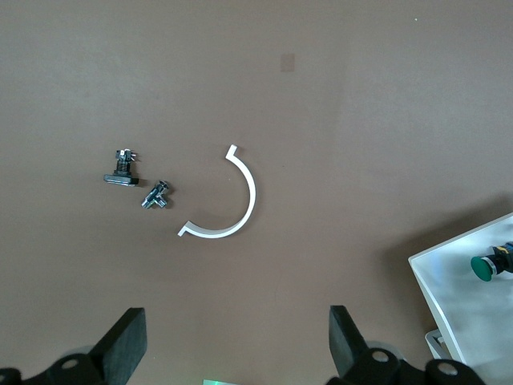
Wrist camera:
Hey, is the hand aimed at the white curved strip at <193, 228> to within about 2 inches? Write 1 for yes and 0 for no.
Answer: 0
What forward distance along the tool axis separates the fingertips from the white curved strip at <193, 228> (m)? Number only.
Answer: 0.413
